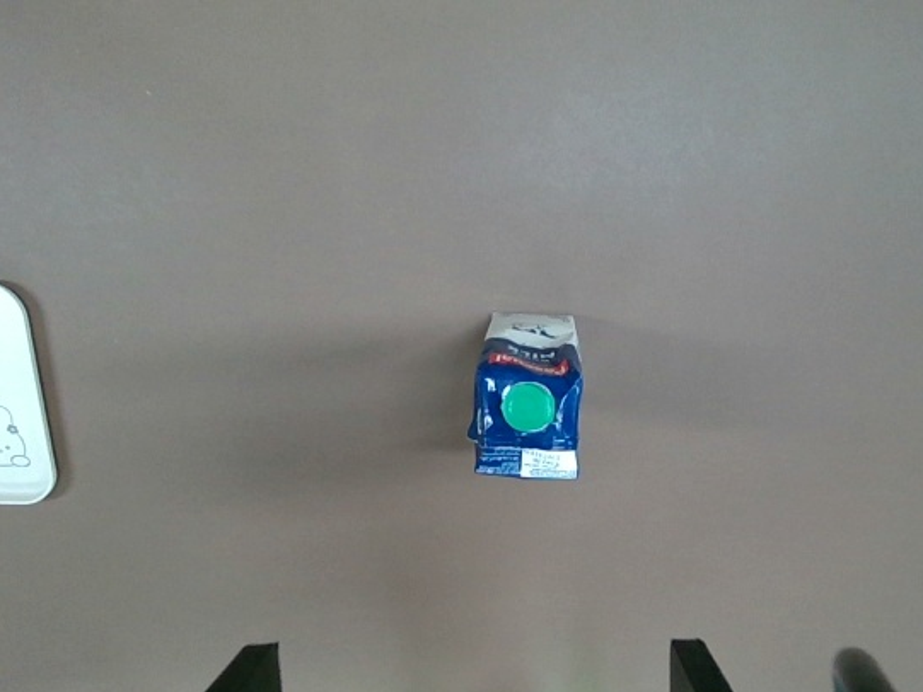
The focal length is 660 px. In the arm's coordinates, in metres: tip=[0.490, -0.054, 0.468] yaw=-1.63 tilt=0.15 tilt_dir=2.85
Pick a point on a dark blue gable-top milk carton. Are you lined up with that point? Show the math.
Dark blue gable-top milk carton: pixel (528, 384)
Spot straight below the gripper: (511, 394)
Offset right in the picture ≈ 0.010 m
Offset up in the picture ≈ 0.006 m
Picture right, in the arm's axes = (cos(yaw), sin(yaw)) = (cos(-1.63), sin(-1.63)) = (-0.059, -0.998)
Picture up, in the arm's axes = (-sin(yaw), cos(yaw)) = (0.998, -0.059)
Move = offset right × picture right + offset up × picture up = 0.010 × (-0.059, -0.998) + 0.006 × (0.998, -0.059) = (0.005, -0.010) m
New position = tip + move = (0.490, -0.054) + (0.005, -0.010) = (0.495, -0.064) m
Distance to move = √(0.005² + (-0.010)²) = 0.011 m
Lined up (within 0.02 m)? 0.011 < 0.02, so yes
